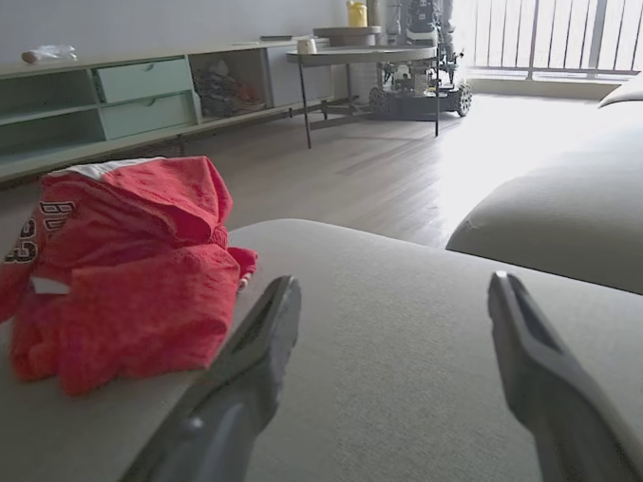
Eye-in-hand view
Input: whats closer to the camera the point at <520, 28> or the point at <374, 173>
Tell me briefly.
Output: The point at <374, 173> is the nearer one.
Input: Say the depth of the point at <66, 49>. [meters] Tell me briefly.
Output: Looks like 2.11 metres.
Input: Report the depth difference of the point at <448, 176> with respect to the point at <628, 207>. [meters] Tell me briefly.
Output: Depth difference is 1.35 metres.
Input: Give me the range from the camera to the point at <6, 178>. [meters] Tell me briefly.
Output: Roughly 2.21 metres.
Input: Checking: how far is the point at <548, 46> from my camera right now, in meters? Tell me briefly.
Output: 3.53 metres from the camera.
